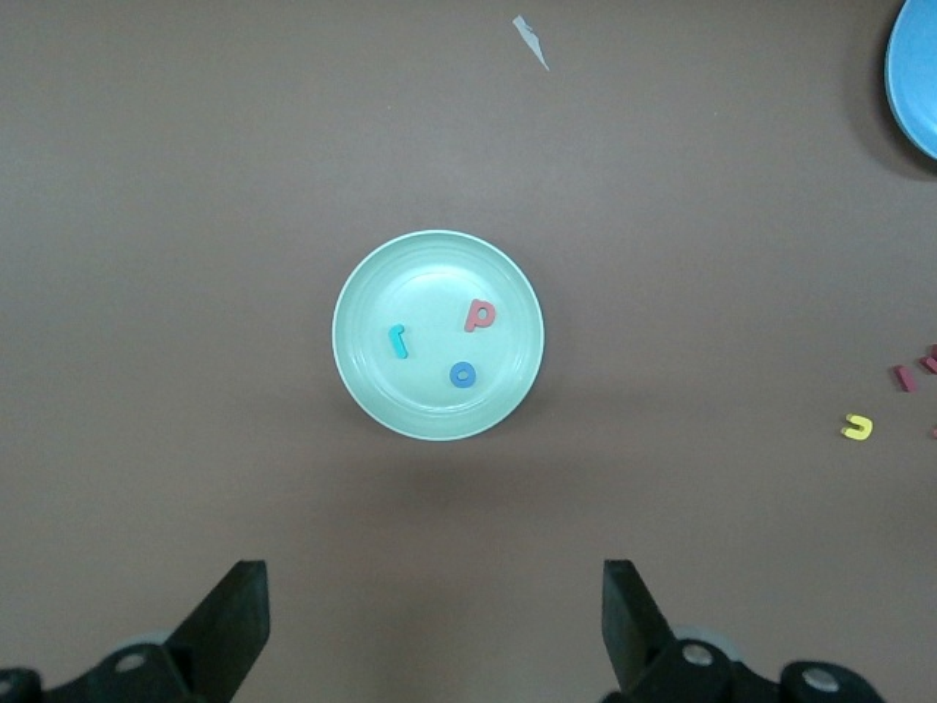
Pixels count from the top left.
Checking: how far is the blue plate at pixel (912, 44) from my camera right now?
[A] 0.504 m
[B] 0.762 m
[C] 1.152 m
[A] 0.504 m
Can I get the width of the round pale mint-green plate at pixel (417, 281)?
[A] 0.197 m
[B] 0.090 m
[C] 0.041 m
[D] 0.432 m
[A] 0.197 m
